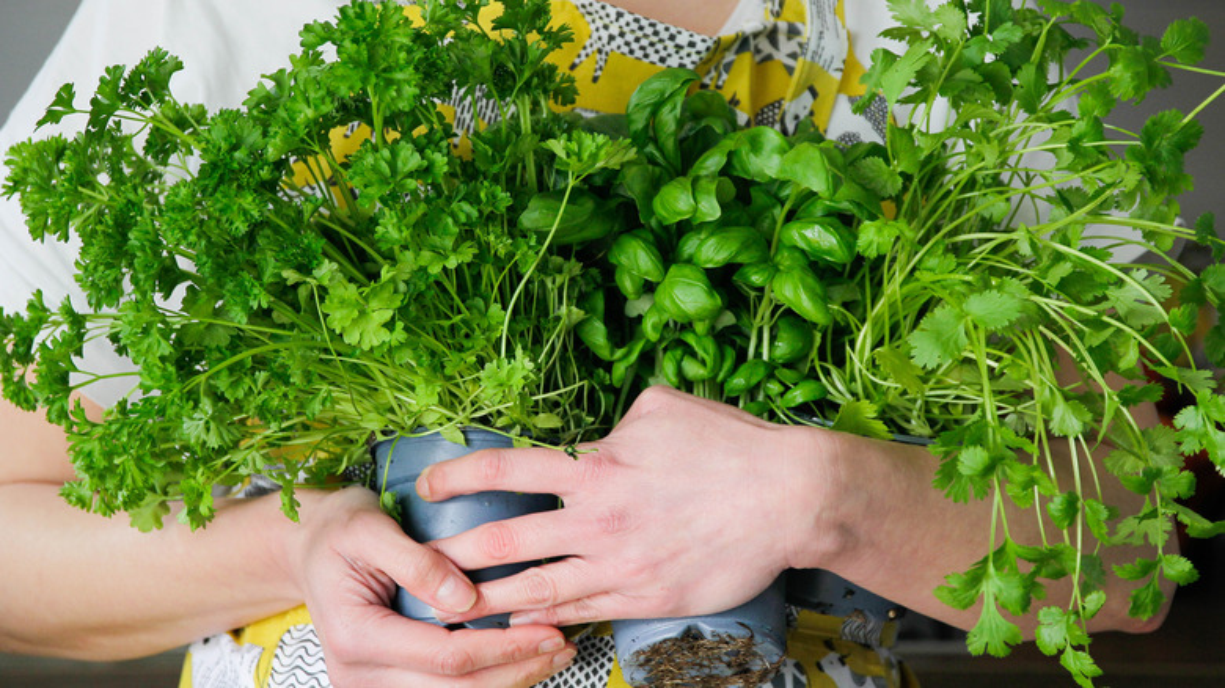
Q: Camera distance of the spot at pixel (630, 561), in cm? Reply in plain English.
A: The camera is separated from the spot at pixel (630, 561) by 54.8 cm.
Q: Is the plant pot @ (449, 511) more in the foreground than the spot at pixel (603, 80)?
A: Yes
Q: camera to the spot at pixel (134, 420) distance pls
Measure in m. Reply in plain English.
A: Seen from the camera, the spot at pixel (134, 420) lies at a depth of 0.499 m.
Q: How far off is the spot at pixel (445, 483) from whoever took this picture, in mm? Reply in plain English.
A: The estimated depth of the spot at pixel (445, 483) from the camera is 555 mm.
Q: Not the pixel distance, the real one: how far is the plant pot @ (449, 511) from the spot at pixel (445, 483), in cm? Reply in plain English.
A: Going straight from the plant pot @ (449, 511) to the spot at pixel (445, 483) covers 2.4 cm.
